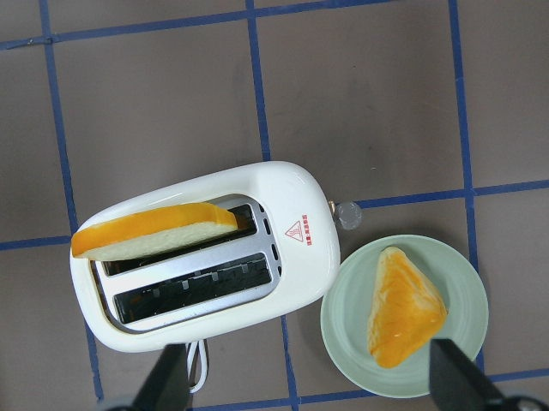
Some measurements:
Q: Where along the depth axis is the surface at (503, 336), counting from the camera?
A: 500 mm
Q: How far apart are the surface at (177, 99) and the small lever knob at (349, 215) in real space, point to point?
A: 262 mm
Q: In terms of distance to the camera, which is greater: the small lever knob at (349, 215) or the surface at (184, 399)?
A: The small lever knob at (349, 215)
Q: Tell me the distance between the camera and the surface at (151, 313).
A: 341 mm
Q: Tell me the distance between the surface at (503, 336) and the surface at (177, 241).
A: 435 mm
